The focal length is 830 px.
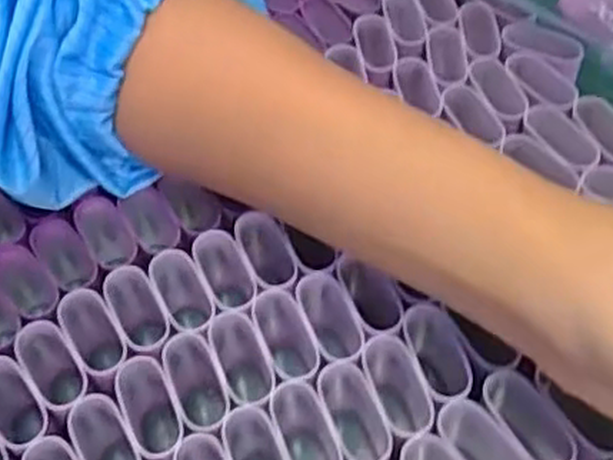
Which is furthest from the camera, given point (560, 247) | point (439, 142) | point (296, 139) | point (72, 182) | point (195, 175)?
point (72, 182)

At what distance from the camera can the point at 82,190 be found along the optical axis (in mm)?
311

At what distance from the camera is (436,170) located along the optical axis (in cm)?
22.2

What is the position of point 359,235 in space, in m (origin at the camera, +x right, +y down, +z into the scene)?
(0.015, 0.001, 0.240)

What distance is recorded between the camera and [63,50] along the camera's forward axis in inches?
10.42

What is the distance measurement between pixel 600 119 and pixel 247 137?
0.509 feet

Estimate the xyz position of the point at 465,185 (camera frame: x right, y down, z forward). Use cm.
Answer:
(4.1, -1.2, 21.6)

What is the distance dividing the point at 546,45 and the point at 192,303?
0.182 meters

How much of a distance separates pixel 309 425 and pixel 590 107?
0.542 feet

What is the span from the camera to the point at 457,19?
35.8cm

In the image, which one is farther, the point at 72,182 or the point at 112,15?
the point at 72,182

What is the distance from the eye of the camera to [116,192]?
12.12 inches

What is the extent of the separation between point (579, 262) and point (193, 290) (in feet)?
0.535

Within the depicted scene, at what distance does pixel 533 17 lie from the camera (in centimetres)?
35.3

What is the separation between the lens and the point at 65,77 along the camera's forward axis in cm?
27.0

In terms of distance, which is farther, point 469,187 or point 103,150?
point 103,150

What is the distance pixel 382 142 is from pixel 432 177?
0.020 metres

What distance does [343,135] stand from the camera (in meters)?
0.239

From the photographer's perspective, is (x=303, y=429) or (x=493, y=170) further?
(x=303, y=429)

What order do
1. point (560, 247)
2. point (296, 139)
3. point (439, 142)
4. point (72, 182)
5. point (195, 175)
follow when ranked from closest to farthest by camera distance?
1. point (560, 247)
2. point (439, 142)
3. point (296, 139)
4. point (195, 175)
5. point (72, 182)

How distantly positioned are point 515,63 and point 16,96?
0.197 metres

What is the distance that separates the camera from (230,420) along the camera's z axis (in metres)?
0.263

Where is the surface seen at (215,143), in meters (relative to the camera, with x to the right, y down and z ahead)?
(-0.029, -0.028, 0.265)
